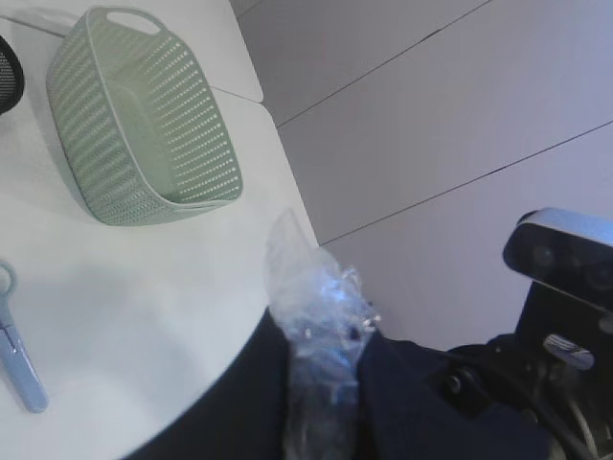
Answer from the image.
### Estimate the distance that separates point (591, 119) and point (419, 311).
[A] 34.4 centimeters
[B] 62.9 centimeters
B

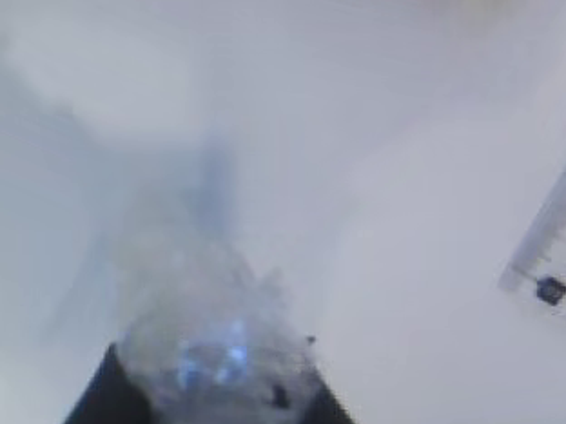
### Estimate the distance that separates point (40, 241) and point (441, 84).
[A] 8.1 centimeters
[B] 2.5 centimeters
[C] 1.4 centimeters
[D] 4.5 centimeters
A

